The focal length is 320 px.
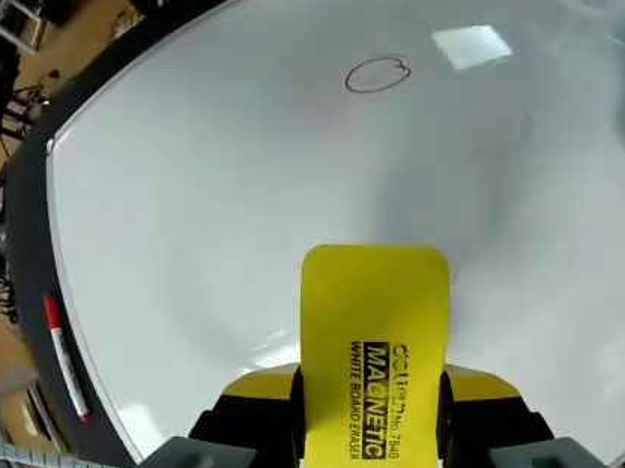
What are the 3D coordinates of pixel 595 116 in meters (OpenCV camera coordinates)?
(0.228, -0.101, 0.169)

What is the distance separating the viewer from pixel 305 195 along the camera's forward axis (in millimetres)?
211

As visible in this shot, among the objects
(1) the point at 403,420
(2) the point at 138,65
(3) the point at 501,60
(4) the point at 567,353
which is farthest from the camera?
(2) the point at 138,65

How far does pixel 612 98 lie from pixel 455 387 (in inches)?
11.42

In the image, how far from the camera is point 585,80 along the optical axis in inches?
6.78

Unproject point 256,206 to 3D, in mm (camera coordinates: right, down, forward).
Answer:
(-39, -19, 217)

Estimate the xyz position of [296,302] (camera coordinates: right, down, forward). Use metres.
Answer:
(-0.011, 0.045, 0.206)

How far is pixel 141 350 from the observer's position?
0.231 meters

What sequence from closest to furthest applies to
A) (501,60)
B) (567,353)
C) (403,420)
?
(403,420), (567,353), (501,60)

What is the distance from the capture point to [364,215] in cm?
20.2

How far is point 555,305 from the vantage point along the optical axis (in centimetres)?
17.0

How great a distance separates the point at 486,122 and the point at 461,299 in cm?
12.6

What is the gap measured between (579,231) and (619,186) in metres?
0.064

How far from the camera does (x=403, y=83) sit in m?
0.204

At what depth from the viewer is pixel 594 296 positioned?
0.162 m

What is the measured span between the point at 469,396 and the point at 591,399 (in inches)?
8.37

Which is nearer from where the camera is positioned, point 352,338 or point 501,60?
point 352,338

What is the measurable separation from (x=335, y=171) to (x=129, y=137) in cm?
19.9

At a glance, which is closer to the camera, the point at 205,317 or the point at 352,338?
the point at 352,338

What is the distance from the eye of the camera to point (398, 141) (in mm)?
201

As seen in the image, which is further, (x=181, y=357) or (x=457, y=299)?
(x=181, y=357)

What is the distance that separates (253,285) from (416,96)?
0.574 feet

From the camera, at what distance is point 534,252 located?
0.579ft
